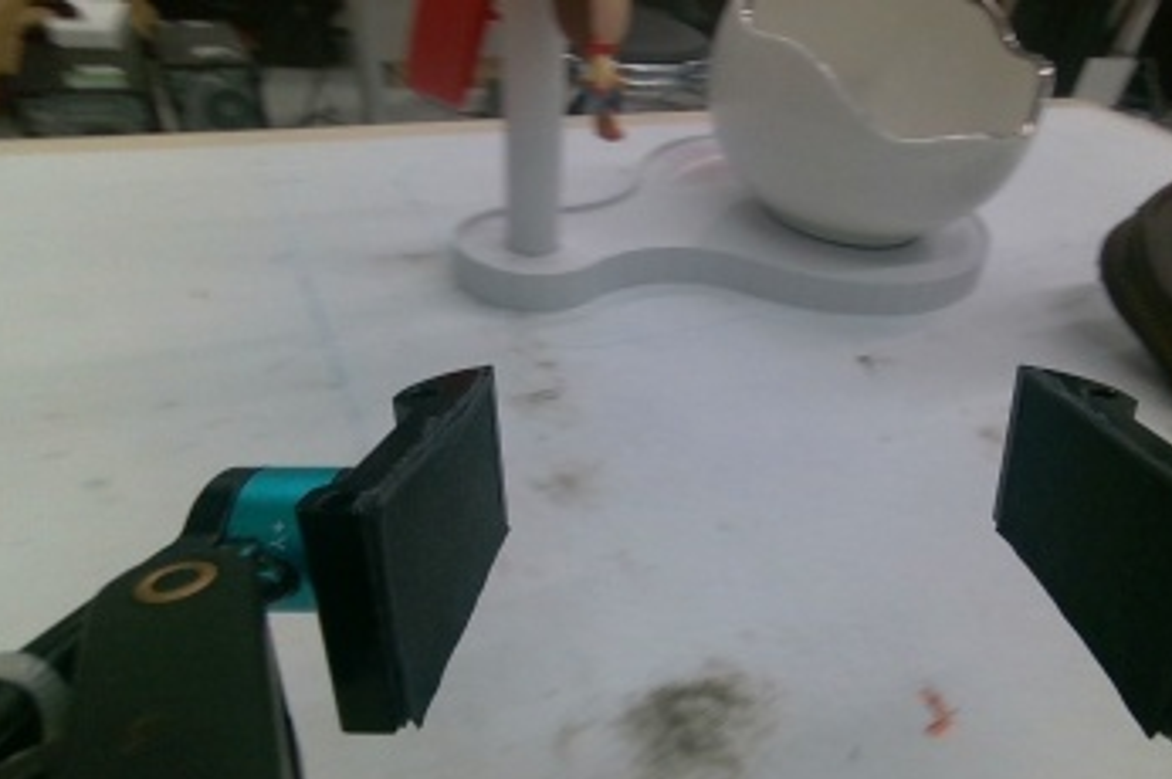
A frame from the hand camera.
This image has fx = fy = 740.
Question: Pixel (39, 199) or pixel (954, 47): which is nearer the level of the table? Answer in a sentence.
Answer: Pixel (39, 199) is lower.

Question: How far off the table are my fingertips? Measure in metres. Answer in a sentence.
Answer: The drop is 0.071 m.

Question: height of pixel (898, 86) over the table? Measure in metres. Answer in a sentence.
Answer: Its height is 0.063 m.

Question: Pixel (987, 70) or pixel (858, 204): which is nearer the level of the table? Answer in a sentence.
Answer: Pixel (858, 204) is lower.

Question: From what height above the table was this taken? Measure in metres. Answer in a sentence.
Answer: The camera is at 0.145 m.

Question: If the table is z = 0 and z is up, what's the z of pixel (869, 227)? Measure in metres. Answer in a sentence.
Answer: Its height is 0.030 m.

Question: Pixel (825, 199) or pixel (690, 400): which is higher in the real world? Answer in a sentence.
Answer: Pixel (825, 199) is higher.

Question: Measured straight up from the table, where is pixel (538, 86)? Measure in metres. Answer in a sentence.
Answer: It's 0.073 m up.

